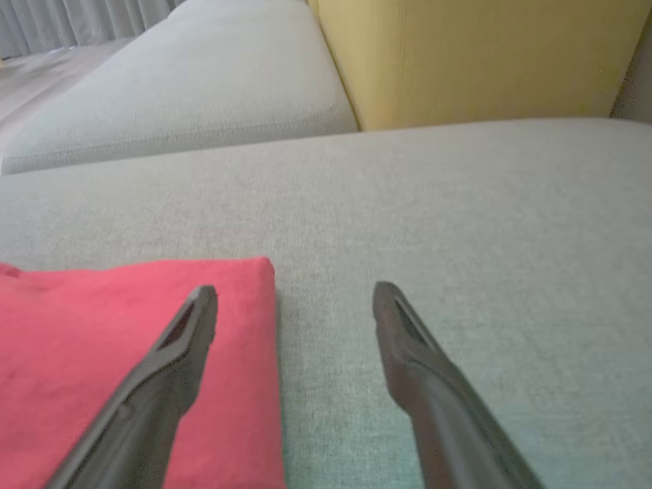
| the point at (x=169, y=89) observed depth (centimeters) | 60 |
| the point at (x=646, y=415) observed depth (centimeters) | 16 |
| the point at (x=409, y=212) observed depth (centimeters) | 27 |
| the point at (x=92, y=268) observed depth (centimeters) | 23 |
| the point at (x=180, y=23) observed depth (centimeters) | 107 |
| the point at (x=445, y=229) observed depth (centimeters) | 25 |
